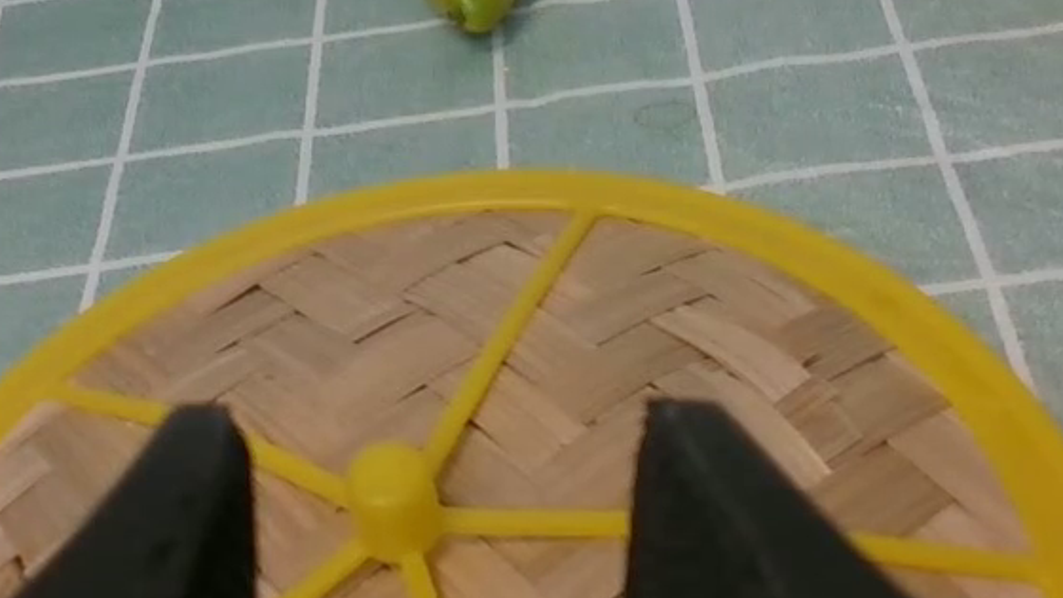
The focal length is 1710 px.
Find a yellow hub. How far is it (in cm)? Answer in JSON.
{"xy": [391, 481], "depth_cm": 28.6}
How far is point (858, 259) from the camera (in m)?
0.326
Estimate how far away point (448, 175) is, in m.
0.371
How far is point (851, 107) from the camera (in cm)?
39.0
